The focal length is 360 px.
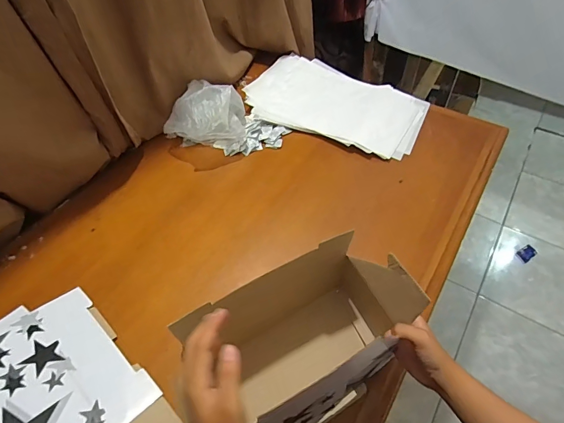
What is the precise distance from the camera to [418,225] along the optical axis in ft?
2.422

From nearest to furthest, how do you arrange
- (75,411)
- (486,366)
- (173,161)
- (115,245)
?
1. (75,411)
2. (115,245)
3. (173,161)
4. (486,366)

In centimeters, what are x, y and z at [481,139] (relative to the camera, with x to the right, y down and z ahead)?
(47.7, -17.1, 85.1)

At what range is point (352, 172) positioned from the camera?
81.5cm

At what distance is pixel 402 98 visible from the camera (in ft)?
3.082

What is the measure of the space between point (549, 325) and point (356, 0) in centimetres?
147.0

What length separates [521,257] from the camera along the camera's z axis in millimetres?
1453

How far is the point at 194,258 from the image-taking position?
27.94 inches

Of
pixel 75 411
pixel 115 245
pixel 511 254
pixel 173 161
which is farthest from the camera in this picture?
pixel 511 254

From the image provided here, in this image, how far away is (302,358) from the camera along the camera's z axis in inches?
23.51

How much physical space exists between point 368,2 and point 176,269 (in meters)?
0.992

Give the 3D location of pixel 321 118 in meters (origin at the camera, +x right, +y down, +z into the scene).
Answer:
(0.100, -0.236, 0.905)

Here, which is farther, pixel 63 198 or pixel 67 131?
pixel 63 198

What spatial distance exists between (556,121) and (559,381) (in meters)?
1.361

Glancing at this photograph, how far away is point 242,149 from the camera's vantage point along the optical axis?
2.857 feet

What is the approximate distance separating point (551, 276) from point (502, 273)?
0.180m

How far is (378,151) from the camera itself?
831 mm

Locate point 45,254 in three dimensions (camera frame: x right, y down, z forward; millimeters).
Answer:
(-482, 88, 725)

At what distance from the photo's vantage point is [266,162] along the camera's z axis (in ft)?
2.764

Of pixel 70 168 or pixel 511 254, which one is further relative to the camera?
pixel 511 254

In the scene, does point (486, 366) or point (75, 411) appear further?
point (486, 366)

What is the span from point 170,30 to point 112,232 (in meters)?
0.444

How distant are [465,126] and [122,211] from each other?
2.771 feet
